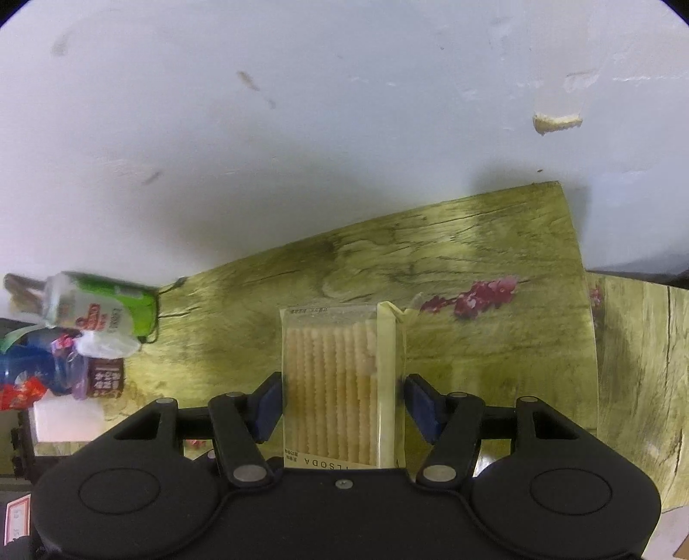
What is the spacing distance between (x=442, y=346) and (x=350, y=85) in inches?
6.53

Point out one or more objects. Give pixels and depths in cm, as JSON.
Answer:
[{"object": "pack", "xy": [340, 387], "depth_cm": 12.4}, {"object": "white wall", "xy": [301, 129], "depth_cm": 14.1}, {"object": "green-white bag", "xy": [99, 315], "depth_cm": 31.0}]

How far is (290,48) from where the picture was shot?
0.300 feet

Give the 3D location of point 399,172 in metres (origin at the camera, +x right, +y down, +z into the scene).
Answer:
(0.032, -0.079, 0.182)

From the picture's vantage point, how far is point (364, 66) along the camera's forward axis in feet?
0.337

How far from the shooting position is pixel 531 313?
18.2 cm

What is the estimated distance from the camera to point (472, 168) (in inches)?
6.90

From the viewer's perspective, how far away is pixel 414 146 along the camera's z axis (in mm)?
157

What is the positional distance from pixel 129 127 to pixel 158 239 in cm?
15.0

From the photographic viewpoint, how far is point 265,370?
280mm

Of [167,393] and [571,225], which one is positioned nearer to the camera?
[571,225]

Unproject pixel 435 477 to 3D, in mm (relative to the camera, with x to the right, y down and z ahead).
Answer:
(17, 35, 55)

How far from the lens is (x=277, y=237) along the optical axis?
0.273 metres

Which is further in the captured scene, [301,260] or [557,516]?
[301,260]

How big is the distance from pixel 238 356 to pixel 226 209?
14.8cm

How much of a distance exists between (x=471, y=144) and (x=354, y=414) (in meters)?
0.149

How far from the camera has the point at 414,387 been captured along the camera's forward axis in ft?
0.385

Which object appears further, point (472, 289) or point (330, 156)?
point (472, 289)
